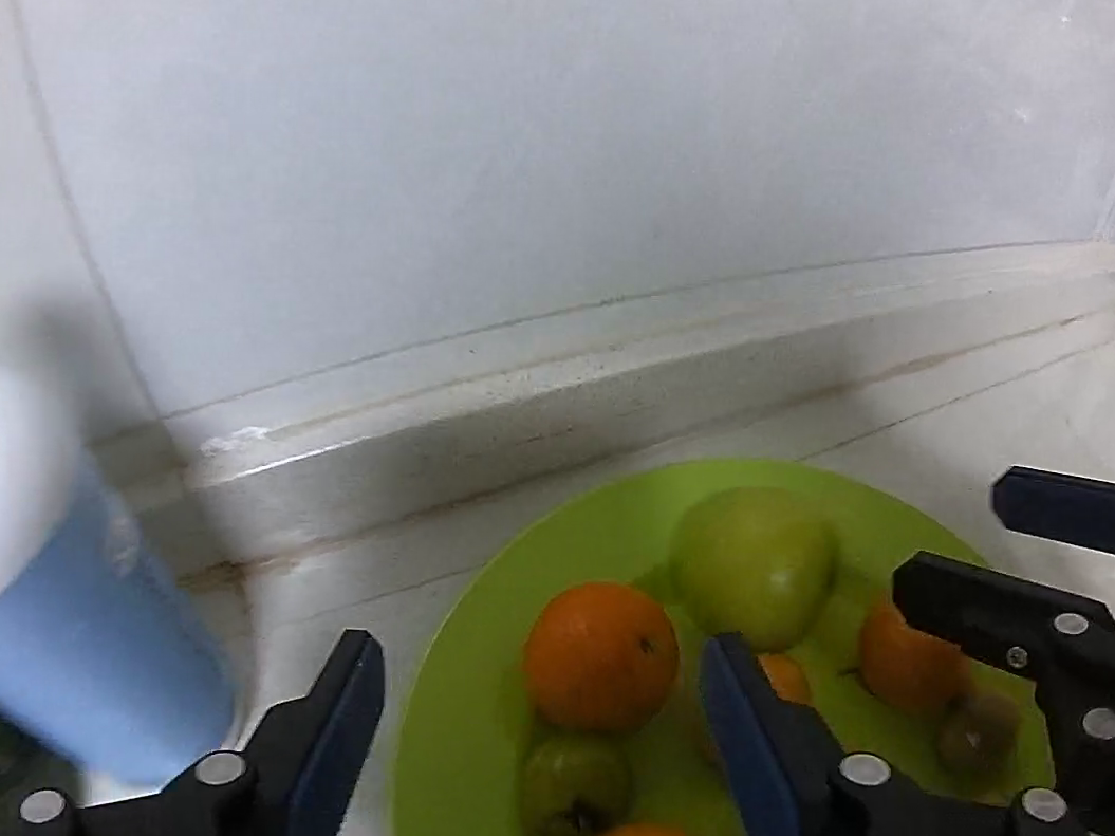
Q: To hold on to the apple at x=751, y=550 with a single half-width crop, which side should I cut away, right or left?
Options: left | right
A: left
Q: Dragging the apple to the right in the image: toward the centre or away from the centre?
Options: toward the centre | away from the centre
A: away from the centre
